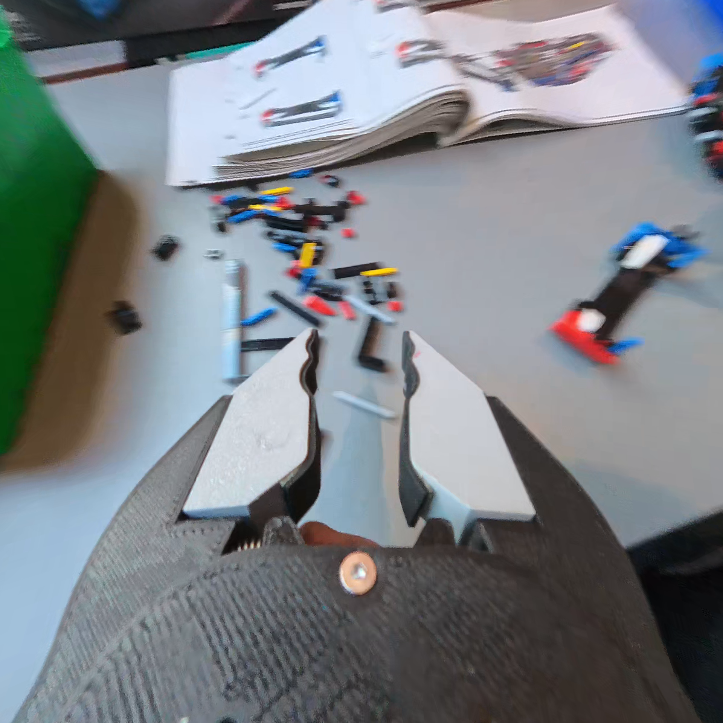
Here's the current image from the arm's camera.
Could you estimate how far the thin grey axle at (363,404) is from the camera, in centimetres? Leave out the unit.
19.7

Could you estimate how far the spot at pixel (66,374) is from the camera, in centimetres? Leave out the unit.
21.3

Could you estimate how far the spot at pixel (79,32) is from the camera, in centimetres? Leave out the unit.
36.1

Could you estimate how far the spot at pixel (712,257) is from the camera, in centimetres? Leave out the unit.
23.9

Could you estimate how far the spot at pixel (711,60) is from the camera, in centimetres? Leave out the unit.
26.3

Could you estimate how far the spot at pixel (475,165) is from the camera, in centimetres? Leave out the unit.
28.4

